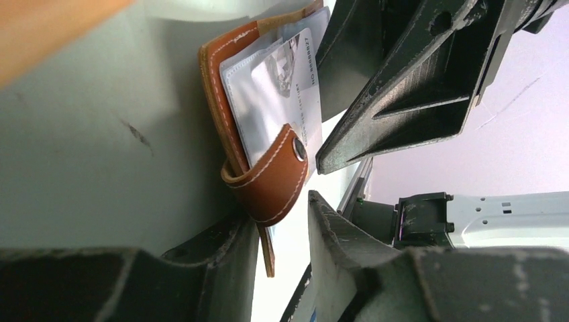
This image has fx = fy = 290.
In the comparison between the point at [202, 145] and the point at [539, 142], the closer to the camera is the point at [202, 145].
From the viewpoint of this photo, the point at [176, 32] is 91 millimetres away.
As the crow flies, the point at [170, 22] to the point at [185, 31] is 6 millimetres.
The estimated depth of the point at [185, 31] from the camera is 94 millimetres.
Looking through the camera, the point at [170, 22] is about 88 millimetres away.
